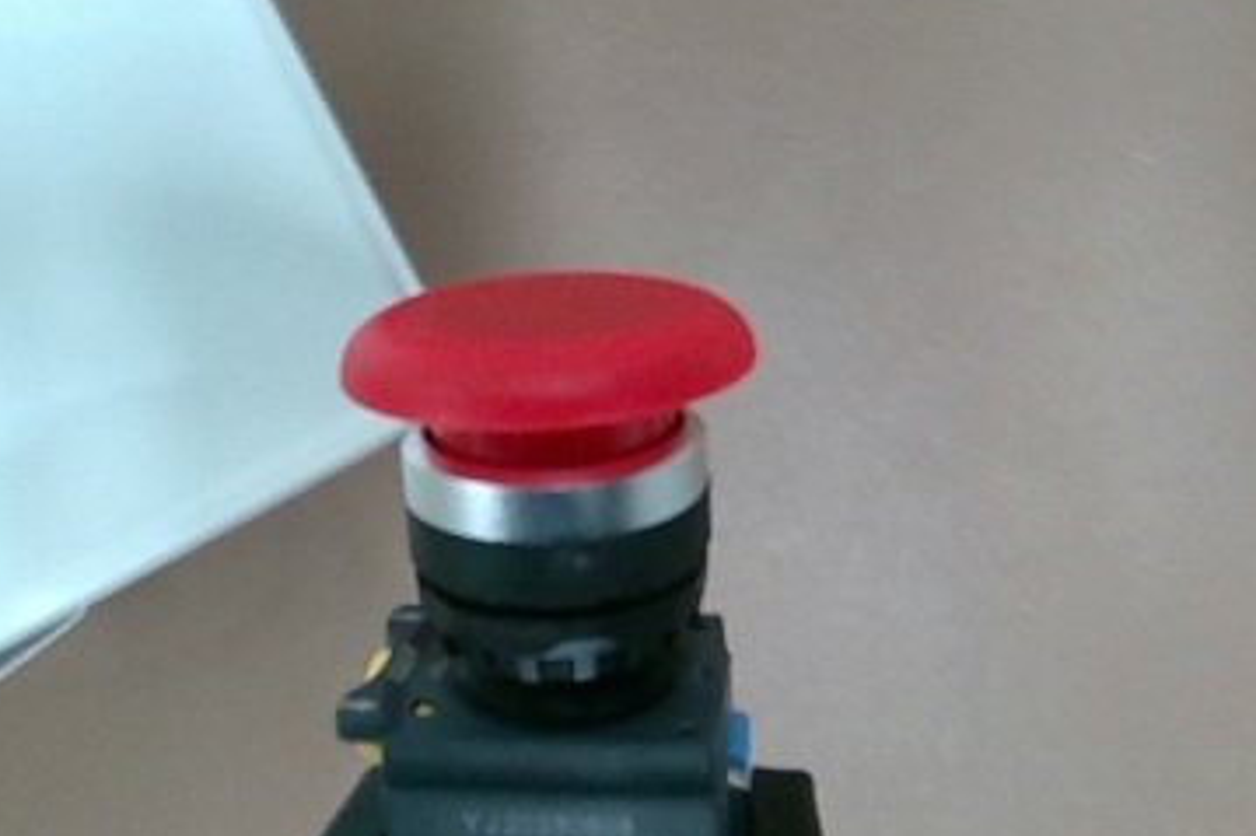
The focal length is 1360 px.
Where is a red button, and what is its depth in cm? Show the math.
Pixel: (537, 372)
Edges: (344, 377), (739, 377)
Apparent span = 739 − 344 = 395 px
True span ≈ 3.6 cm
Distance from the camera = focal length × true span / apparent span = 1360 × 3.6 / 395 = 12.4 cm
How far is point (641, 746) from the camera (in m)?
0.124
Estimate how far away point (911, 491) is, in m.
0.410
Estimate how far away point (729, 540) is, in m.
0.409
